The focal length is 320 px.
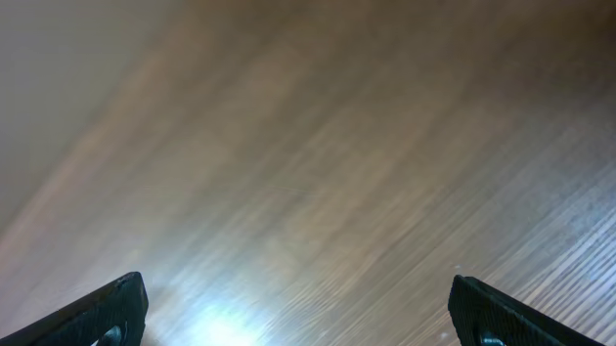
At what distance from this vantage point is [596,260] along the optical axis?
0.944 feet

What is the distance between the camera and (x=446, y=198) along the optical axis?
0.321m

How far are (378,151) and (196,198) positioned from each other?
0.222 metres

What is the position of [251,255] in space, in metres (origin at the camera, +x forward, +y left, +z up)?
(0.359, 0.064, -0.094)

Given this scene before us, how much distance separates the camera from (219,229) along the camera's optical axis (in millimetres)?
371

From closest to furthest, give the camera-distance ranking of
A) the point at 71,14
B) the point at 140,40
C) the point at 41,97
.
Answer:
1. the point at 71,14
2. the point at 41,97
3. the point at 140,40

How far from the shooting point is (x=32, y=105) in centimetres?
34.0

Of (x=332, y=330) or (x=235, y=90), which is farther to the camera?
(x=235, y=90)

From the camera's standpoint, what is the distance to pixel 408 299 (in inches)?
12.56

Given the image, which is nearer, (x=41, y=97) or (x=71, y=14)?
(x=71, y=14)

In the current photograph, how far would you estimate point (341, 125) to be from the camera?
1.153ft

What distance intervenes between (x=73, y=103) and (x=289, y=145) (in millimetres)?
268

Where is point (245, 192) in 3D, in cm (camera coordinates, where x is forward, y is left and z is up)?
(36.8, 7.2, -2.2)

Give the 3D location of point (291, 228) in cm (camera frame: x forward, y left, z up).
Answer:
(35.2, 1.8, -6.1)

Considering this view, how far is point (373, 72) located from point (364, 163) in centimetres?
10.1

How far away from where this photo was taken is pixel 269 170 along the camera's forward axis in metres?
0.364

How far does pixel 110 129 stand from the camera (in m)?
0.418

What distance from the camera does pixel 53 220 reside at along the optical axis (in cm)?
42.4

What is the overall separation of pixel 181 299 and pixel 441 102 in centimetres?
36.8

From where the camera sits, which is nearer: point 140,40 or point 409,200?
point 409,200

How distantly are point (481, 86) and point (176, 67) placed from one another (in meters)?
0.359

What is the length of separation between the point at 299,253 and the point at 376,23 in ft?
0.884

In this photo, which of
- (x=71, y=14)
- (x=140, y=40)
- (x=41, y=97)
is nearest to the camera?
(x=71, y=14)
